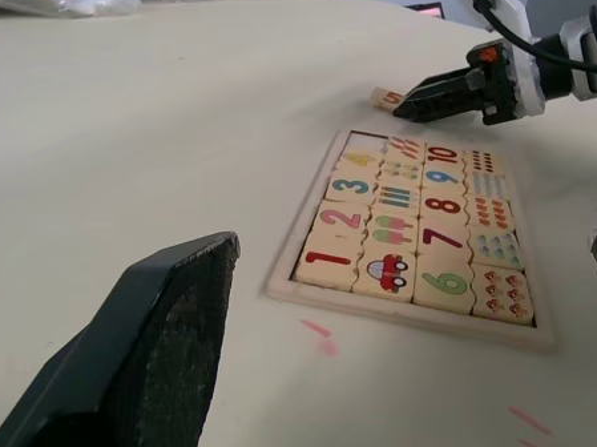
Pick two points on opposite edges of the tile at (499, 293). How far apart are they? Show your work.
True span ≈ 2.8 cm
Opposite edges: (472, 289), (530, 299)
Span in pixels = √((530 − 472)² + (299 − 289)²) = 59 px
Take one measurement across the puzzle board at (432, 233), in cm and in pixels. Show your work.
True span ≈ 12.9 cm
Opposite edges: (301, 207), (532, 253)
Span in pixels = √((532 − 301)² + (253 − 207)²) = 236 px
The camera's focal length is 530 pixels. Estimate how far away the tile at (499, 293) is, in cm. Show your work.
Distance from the camera = focal length × true span ÷ span in pixels = 530 × 2.8 ÷ 59 = 25.2 cm
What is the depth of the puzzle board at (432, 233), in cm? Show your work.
Distance from the camera = focal length × true span ÷ span in pixels = 530 × 12.9 ÷ 236 = 29.0 cm
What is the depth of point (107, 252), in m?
0.23
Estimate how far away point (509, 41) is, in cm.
38.9
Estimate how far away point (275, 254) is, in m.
0.25
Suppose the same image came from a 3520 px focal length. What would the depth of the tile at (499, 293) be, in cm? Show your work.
Distance from the camera = focal length × true span ÷ span in pixels = 3520 × 2.8 ÷ 59 = 167.1 cm
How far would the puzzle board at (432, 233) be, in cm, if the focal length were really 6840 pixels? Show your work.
Distance from the camera = focal length × true span ÷ span in pixels = 6840 × 12.9 ÷ 236 = 373.9 cm
